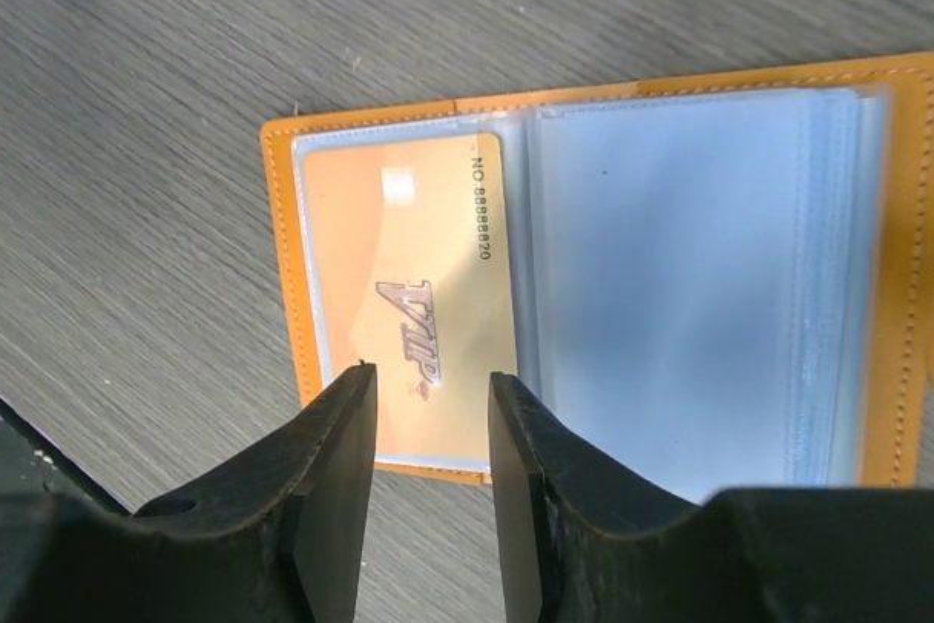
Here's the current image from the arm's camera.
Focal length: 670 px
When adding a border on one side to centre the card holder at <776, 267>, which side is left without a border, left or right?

left

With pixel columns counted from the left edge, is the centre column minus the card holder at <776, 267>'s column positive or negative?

negative

